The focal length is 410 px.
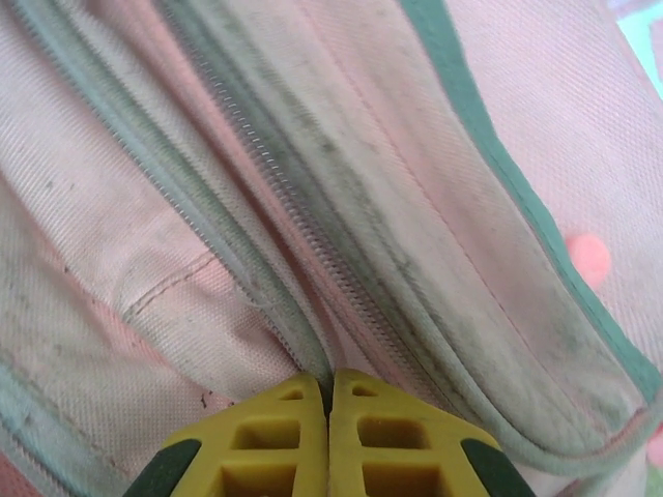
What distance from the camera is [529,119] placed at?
119 mm

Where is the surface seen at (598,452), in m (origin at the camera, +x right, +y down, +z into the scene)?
(0.078, 0.060, 0.117)

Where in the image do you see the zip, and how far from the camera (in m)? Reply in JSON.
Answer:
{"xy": [300, 223], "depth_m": 0.092}

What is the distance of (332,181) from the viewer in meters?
0.091

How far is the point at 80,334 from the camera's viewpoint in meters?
0.086

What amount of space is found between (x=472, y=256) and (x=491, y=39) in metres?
0.062

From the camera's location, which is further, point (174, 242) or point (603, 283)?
point (603, 283)

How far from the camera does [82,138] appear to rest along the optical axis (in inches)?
3.31

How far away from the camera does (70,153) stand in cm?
8.3

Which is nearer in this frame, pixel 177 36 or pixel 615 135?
pixel 177 36

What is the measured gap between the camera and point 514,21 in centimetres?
11.6

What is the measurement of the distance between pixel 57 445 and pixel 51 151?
0.196 feet

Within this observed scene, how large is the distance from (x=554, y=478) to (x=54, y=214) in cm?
14.4

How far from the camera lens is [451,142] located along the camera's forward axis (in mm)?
104

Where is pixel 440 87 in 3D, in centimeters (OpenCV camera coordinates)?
(2.8, -4.0, 10.3)

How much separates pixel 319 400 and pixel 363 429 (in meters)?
0.011

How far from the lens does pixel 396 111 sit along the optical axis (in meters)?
0.102

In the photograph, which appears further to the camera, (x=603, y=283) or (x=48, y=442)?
(x=603, y=283)
